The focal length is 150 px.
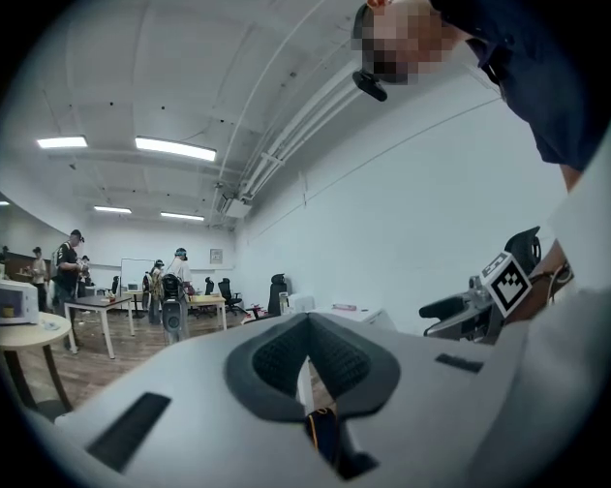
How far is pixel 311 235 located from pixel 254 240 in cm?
221.8

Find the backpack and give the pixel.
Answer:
[319,428]

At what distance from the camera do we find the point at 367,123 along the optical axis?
127.4 centimetres

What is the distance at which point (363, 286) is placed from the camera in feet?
4.239

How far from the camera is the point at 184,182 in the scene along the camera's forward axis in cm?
281.8

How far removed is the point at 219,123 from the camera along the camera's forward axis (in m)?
1.838

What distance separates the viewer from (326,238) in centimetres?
170.1

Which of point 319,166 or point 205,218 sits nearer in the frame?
point 319,166

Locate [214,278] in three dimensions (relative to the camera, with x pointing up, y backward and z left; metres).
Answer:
(-1.174, -4.442, 3.097)

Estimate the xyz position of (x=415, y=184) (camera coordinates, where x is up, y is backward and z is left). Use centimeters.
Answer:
(47.7, -95.3, -88.2)

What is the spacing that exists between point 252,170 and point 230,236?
3085mm

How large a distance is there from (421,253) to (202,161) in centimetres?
378.6

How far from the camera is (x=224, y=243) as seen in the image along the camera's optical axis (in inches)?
191.23

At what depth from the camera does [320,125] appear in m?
1.354

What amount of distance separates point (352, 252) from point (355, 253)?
0.035 metres

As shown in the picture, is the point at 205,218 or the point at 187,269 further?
the point at 205,218

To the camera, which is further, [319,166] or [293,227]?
[293,227]

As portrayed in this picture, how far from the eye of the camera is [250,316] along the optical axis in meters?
2.253
